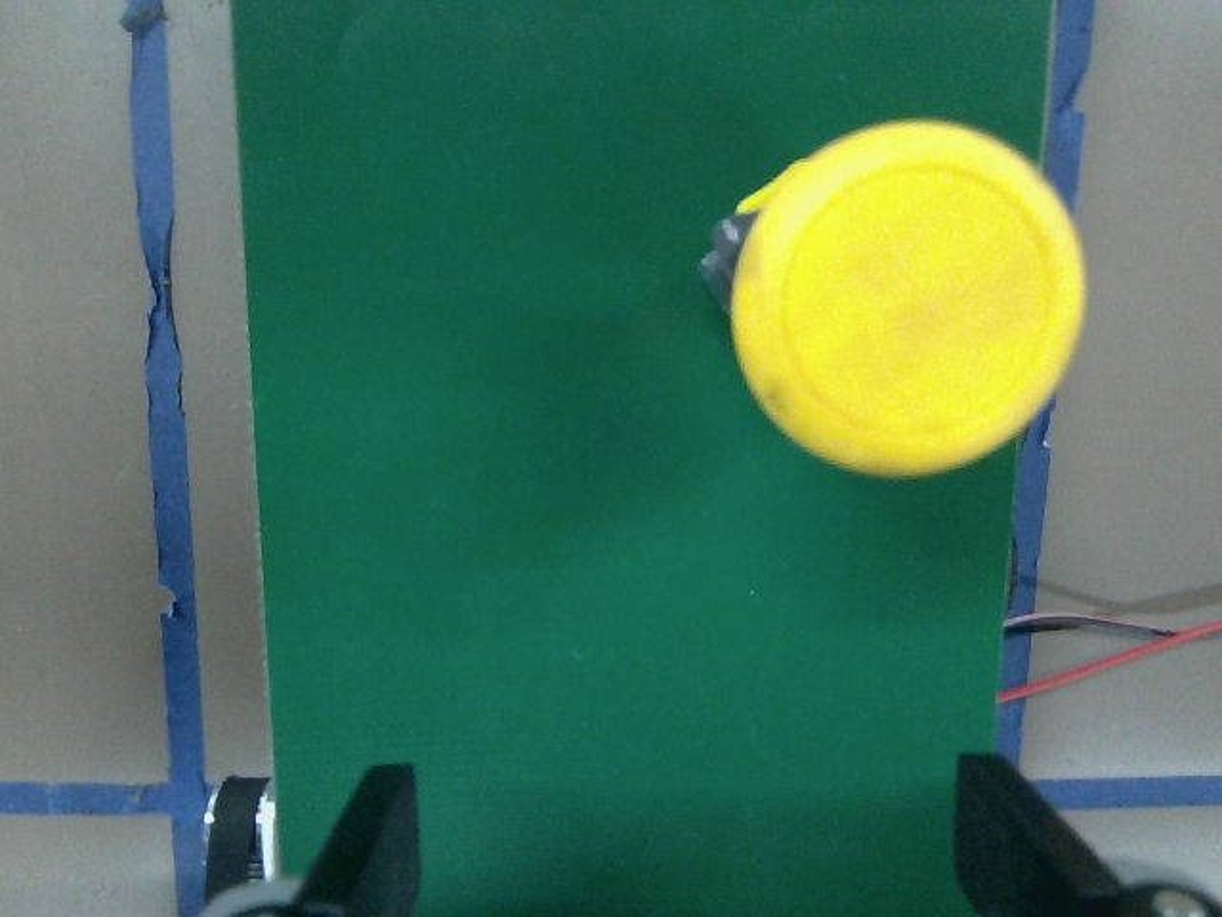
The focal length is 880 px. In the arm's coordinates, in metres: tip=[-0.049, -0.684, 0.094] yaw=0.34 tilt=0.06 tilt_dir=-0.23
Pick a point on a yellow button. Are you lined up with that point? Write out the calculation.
Yellow button: at (909, 277)
Going straight down, the gripper lands at: (669, 733)
Offset right in the image ≈ 0.035 m
Offset up in the image ≈ 0.090 m
Image right, in the arm's axes = (cos(yaw), sin(yaw)) = (cos(0.34), sin(0.34)) = (0.943, 0.333)
Image up, in the arm's axes = (-sin(yaw), cos(yaw)) = (-0.333, 0.943)
Move = offset right × image right + offset up × image up = 0.035 × (0.943, 0.333) + 0.090 × (-0.333, 0.943) = (0.003, 0.097) m
Goal = tip + move = (-0.049, -0.684) + (0.003, 0.097) = (-0.046, -0.587) m
Distance to move = √(0.003² + 0.097²) = 0.097 m
Lined up (within 0.02 m)? 0.097 ≥ 0.02, so no
